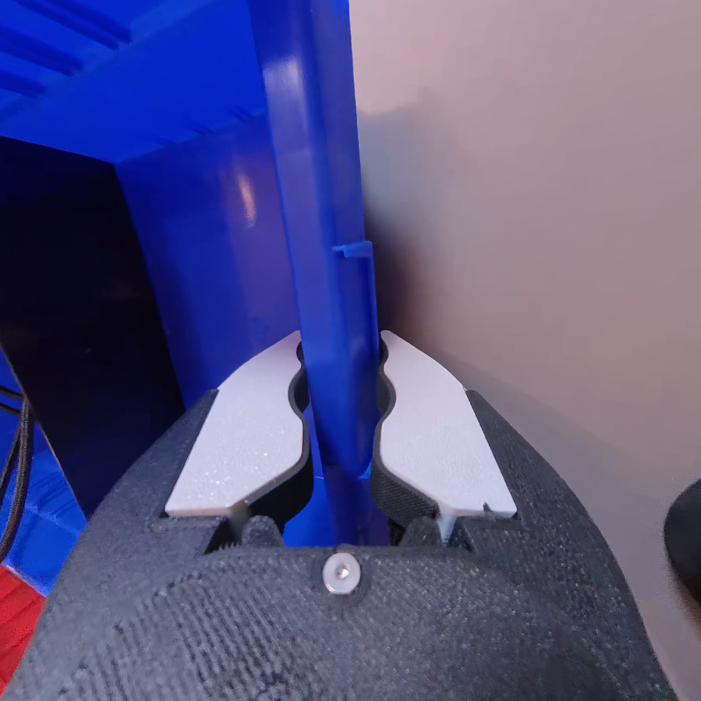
- depth difference (the spot at pixel (68, 467) farther than the spot at pixel (372, 297)) (mm): 41
- farther target (the spot at pixel (260, 186), the spot at pixel (183, 63)): spot at pixel (260, 186)
- more distant: the spot at pixel (117, 520) or the spot at pixel (511, 334): spot at pixel (511, 334)
- true distance the spot at pixel (388, 249) to the spot at pixel (260, 186) (mm): 60
- the spot at pixel (388, 249) distance to camera (mm): 133
